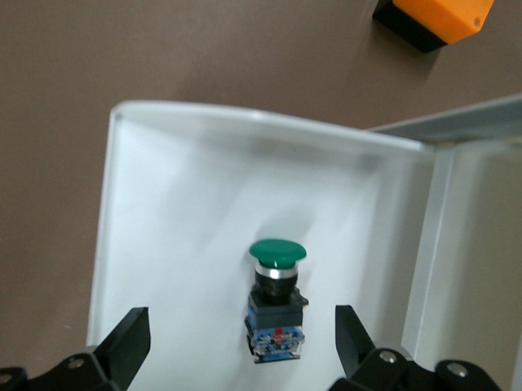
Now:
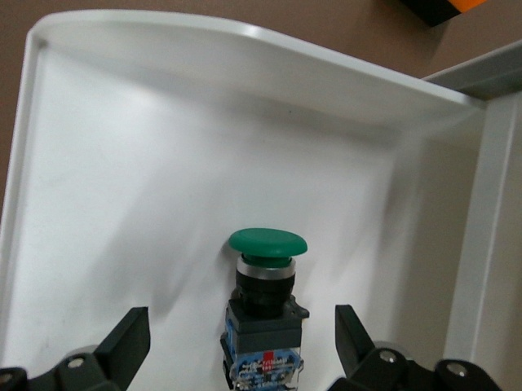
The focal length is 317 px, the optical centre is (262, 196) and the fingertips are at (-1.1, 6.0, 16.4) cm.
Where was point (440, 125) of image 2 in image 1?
[407, 160]
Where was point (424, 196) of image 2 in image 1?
[403, 210]
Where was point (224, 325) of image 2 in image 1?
[247, 309]
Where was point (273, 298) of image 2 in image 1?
[281, 291]
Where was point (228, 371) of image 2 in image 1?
[250, 342]
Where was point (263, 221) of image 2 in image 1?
[275, 233]
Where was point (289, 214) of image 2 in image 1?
[295, 228]
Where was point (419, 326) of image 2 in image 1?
[398, 313]
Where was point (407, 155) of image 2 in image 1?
[387, 181]
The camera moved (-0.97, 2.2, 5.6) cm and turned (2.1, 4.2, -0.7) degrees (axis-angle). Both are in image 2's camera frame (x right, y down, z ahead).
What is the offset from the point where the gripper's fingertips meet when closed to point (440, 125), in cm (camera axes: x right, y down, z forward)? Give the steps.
Match in image 1: (407, 160)
Lens distortion: small
With the camera's turn undone = (407, 160) rotated by (-2.1, -4.2, 0.7) degrees = (380, 174)
Shift in x = 380 - 440 = -60 px
Pixels from centre = 380 - 262 = 118 px
Depth = (focal length * move right - pixels from centre * move ahead) / shift = (317 * (-0.97) - 118 * 5.6) / (-60) = (-307.49 - 660.8) / (-60) = -968.29 / (-60) = 16.1 cm
Right of the camera = (x - centre x) * depth / focal length = (440 - 262) * 16.1 / 317 = 9.0 cm
Down from the camera = (y - centre y) * depth / focal length = (125 - 196) * 16.1 / 317 = -3.6 cm
From the fingertips = (right, down, depth) - fingertips = (9.0, -3.6, 16.1) - (-1.1, 6.0, 16.4) = (10.1, -9.6, -0.3) cm
Between the fingers? no
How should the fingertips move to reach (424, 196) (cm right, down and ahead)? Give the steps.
Match in image 1: (403, 210)
Lens distortion: small
With the camera's turn undone = (403, 210) rotated by (-2.1, -4.2, 0.7) degrees = (376, 223)
Shift in x = 376 - 424 = -48 px
Pixels from centre = 376 - 262 = 114 px
Depth = (focal length * move right - pixels from centre * move ahead) / shift = (317 * (-0.97) - 114 * 5.6) / (-48) = (-307.49 - 638.4) / (-48) = -945.89 / (-48) = 19.7 cm
Right of the camera = (x - centre x) * depth / focal length = (424 - 262) * 19.7 / 317 = 10.1 cm
Down from the camera = (y - centre y) * depth / focal length = (196 - 196) * 19.7 / 317 = 0.0 cm
From the fingertips = (right, down, depth) - fingertips = (10.1, 0.0, 19.7) - (-1.1, 6.0, 16.4) = (11.2, -6.0, 3.3) cm
Between the fingers? no
